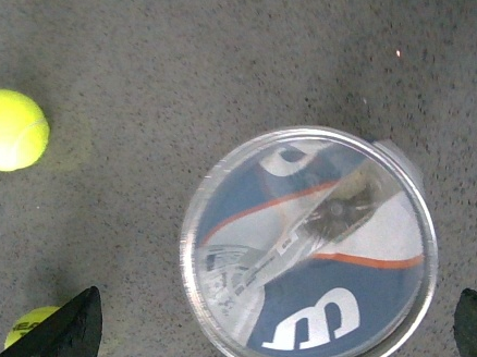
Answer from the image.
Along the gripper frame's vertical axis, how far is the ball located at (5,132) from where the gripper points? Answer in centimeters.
4.7 cm down.
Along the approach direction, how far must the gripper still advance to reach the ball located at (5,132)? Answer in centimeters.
25.8 cm.
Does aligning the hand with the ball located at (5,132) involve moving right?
No.
